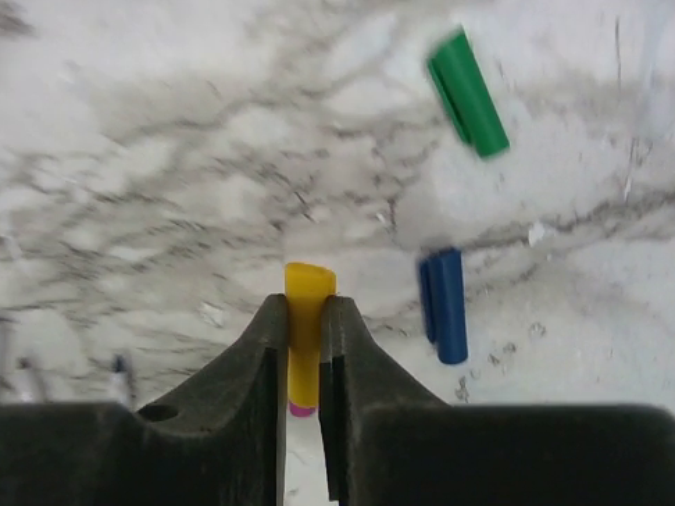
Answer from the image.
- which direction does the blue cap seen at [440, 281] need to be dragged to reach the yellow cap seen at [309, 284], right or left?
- left
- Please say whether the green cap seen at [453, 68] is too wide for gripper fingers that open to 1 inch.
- no
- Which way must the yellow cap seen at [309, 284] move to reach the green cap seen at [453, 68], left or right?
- right
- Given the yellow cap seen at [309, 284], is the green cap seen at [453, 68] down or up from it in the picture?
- up
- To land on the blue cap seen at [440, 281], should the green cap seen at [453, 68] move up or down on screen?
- down
